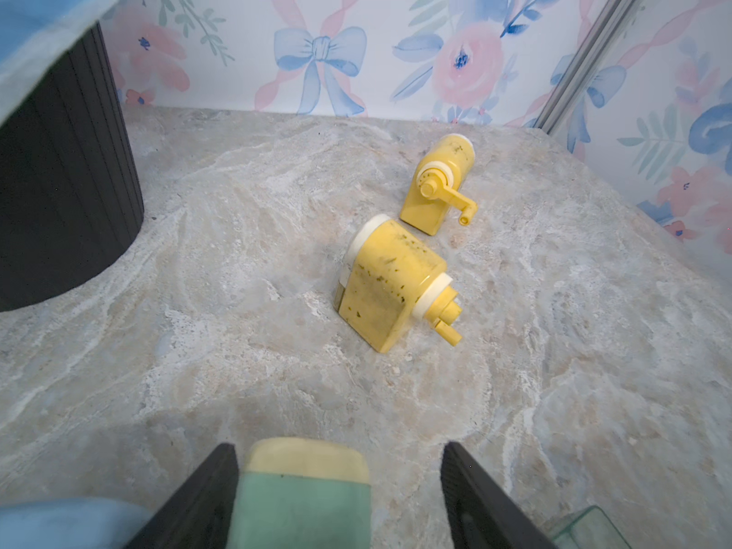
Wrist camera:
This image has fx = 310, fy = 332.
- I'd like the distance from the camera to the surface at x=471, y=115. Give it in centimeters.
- 64.8 centimetres, roughly.
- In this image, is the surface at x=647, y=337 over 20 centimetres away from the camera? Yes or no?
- Yes
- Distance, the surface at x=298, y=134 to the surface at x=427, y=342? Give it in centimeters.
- Somewhere around 33.3 centimetres.
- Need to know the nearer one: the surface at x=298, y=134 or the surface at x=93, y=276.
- Pretty sure it's the surface at x=93, y=276.
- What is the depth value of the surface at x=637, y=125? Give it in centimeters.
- Its depth is about 58.0 centimetres.
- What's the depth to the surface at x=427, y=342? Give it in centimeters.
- 27.1 centimetres, roughly.
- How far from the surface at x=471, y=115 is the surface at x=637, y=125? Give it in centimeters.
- I'd say 27.2 centimetres.
